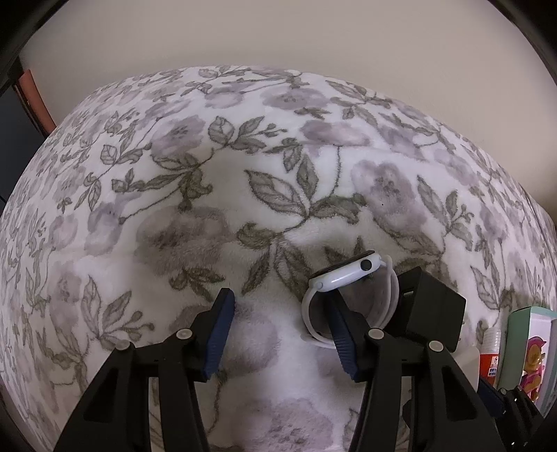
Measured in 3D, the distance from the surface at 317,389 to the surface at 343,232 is 10 cm.
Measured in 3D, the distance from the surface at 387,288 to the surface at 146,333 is 15 cm.
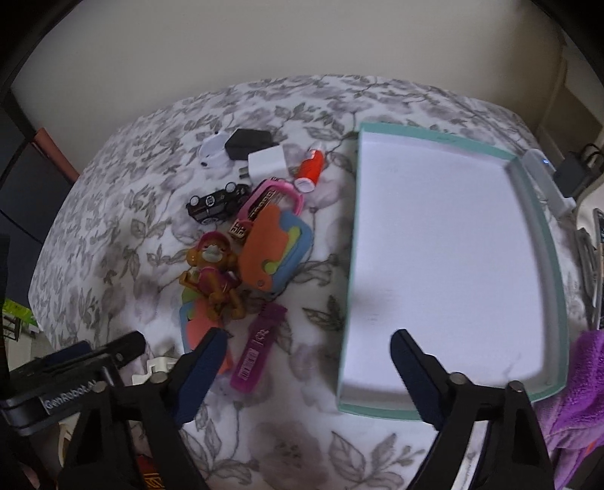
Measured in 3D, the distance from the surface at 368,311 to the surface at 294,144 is 23 cm.
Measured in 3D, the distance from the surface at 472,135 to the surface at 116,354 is 48 cm.
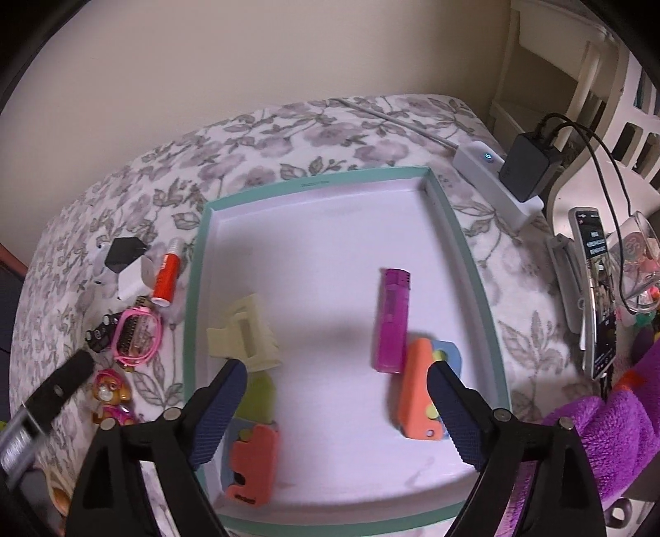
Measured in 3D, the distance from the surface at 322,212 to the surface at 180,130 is 40 cm.
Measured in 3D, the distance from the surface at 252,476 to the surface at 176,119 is 57 cm.
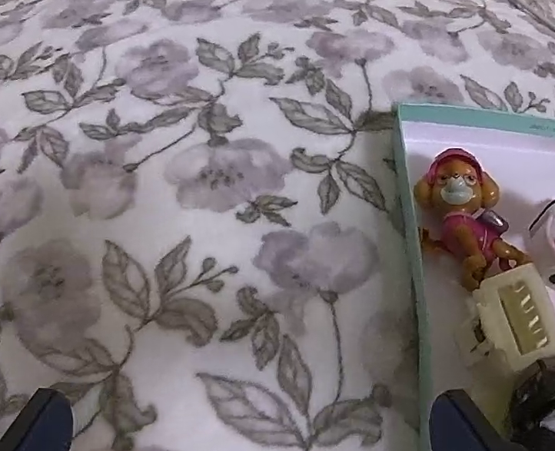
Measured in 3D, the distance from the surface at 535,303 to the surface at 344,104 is 19 cm.
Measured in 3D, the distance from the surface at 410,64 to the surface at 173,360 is 28 cm.
